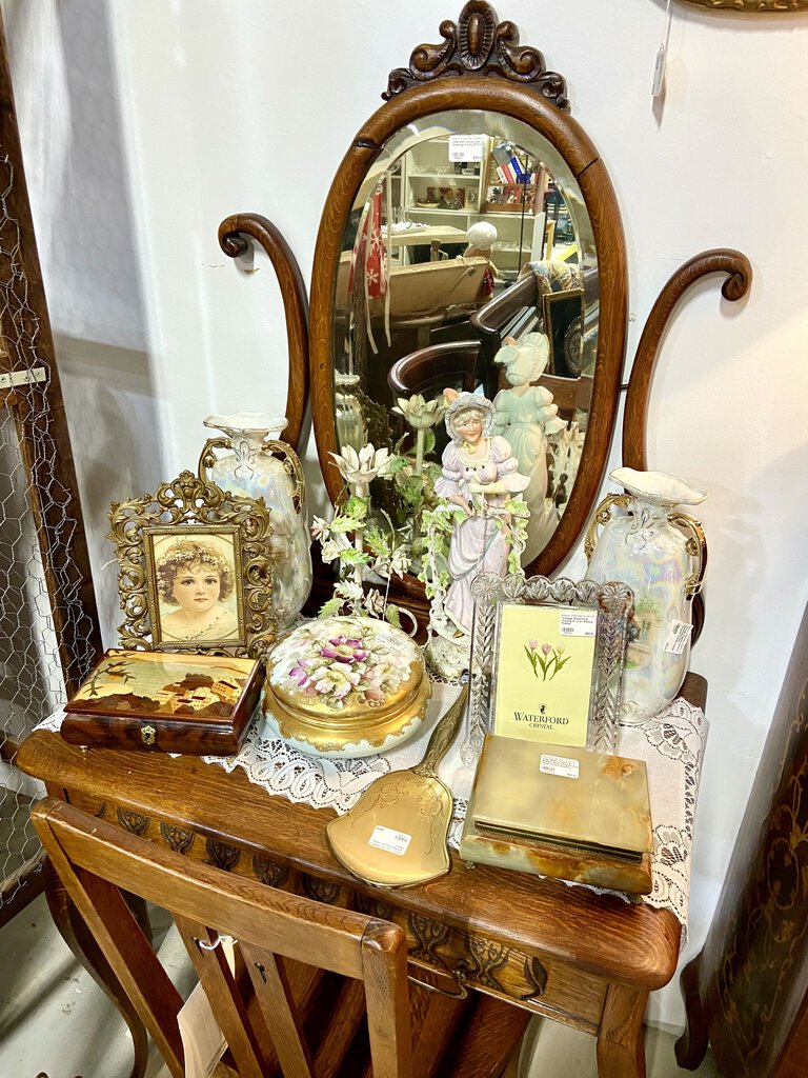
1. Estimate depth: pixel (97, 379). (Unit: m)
Roughly 1.52 metres from the viewpoint.
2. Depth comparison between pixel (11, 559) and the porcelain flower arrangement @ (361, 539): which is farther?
Pixel (11, 559) is the more distant one.
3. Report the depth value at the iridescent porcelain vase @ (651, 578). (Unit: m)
About 1.15 metres from the camera.
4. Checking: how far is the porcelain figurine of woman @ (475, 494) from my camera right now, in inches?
It's 47 inches away.
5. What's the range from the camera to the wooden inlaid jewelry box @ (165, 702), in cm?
Estimated at 116 centimetres.
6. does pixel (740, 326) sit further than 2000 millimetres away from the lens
no
